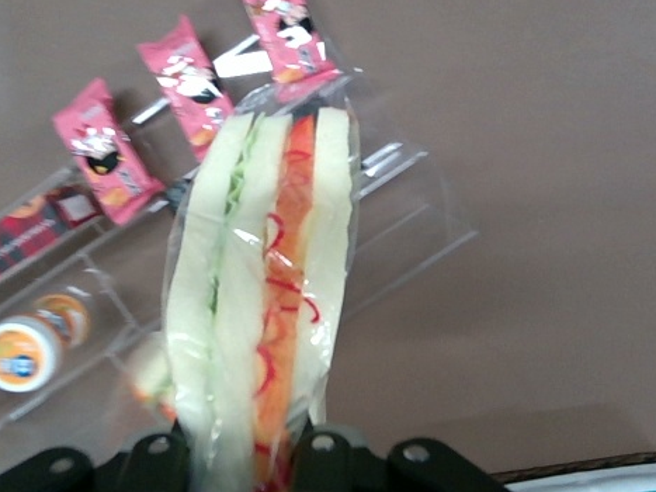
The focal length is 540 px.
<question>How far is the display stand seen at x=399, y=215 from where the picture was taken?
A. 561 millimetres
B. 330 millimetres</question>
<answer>A</answer>
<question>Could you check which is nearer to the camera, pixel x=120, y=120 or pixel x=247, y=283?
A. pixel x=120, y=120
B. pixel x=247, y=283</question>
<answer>B</answer>
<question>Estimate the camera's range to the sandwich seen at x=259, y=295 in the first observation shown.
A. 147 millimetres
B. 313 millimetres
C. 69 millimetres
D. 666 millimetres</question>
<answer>A</answer>
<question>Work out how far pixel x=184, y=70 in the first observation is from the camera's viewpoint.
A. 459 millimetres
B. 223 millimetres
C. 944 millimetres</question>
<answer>A</answer>
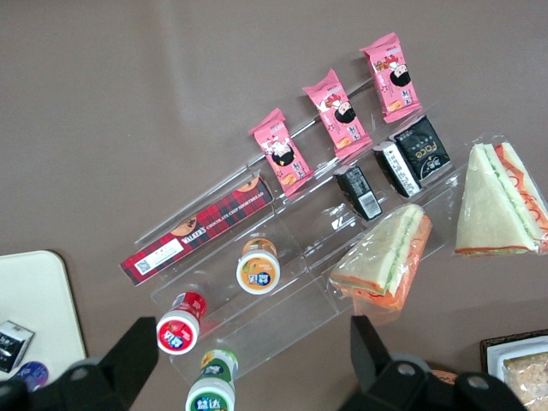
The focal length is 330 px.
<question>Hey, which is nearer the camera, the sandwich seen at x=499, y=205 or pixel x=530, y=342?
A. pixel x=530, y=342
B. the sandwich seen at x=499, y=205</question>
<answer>B</answer>
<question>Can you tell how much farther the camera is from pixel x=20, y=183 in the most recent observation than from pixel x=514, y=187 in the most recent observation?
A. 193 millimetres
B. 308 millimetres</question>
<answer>A</answer>
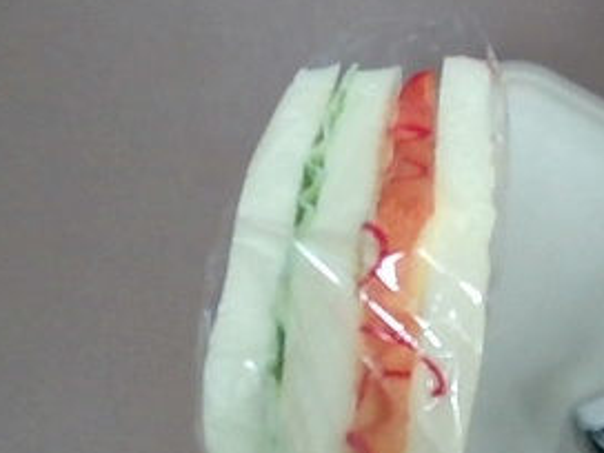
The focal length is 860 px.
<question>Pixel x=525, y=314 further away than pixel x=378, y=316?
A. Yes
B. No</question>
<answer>A</answer>
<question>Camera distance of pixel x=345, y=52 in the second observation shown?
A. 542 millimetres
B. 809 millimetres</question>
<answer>A</answer>
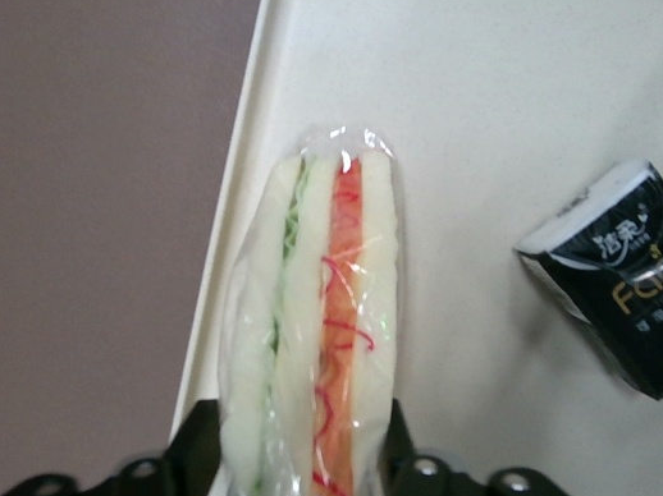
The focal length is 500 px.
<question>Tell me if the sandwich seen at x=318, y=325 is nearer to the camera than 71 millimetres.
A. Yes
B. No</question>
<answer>B</answer>
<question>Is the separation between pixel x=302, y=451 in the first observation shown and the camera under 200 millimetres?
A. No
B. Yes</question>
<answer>B</answer>
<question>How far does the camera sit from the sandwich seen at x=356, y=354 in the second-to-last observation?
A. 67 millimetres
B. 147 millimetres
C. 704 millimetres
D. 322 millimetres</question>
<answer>B</answer>
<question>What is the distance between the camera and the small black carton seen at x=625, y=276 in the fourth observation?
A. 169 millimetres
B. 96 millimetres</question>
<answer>A</answer>
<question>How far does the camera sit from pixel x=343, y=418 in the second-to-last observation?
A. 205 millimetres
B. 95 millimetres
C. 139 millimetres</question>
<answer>C</answer>
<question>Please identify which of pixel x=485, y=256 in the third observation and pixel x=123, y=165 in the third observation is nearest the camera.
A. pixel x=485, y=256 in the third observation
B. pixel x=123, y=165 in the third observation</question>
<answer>A</answer>
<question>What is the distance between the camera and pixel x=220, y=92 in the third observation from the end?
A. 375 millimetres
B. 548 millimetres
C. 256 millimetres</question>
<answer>B</answer>
